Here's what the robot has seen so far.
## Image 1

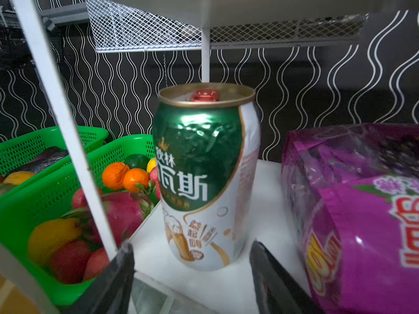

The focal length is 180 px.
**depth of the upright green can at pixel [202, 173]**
89 millimetres from the camera.

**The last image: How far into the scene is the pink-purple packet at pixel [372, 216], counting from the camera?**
Maybe 92 millimetres.

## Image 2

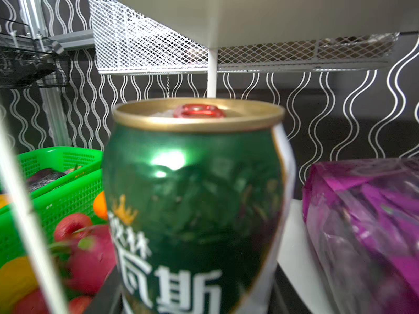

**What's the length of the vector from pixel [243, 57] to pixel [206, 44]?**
Roughly 46 millimetres in a straight line.

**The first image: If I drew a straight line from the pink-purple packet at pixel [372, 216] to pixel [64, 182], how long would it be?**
My estimate is 457 millimetres.

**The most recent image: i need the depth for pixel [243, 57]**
Looks like 201 millimetres.

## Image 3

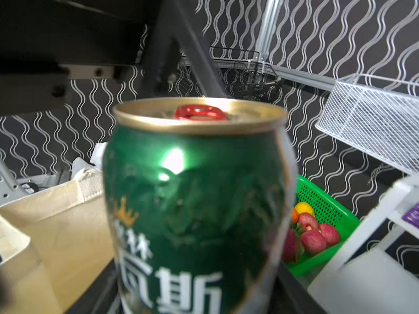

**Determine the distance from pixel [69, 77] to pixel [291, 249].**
The distance is about 498 millimetres.

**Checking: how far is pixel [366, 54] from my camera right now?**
Approximately 480 millimetres.

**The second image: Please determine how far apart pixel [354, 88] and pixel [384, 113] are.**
Close to 55 millimetres.

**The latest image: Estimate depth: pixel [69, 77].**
It's about 87 millimetres away.

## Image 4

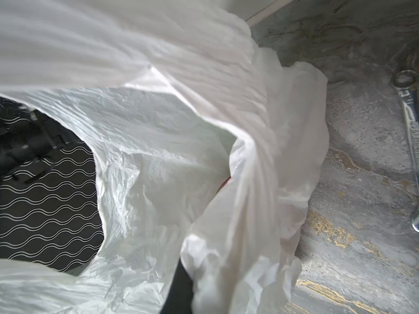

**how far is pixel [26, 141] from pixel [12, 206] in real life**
Somewhere around 436 millimetres.

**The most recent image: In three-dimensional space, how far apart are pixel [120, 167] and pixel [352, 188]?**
I get 295 millimetres.

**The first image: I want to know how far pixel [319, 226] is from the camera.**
Approximately 112 millimetres.

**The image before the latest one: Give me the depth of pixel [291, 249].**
It's 434 millimetres away.

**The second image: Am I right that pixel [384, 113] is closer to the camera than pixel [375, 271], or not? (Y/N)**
N.

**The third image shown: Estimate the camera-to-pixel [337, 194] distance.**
About 576 millimetres.

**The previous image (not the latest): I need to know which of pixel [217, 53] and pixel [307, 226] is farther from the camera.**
My answer is pixel [217, 53].

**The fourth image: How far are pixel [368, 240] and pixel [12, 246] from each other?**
The distance is about 874 millimetres.

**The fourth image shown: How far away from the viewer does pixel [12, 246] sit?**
I'd say 499 millimetres.

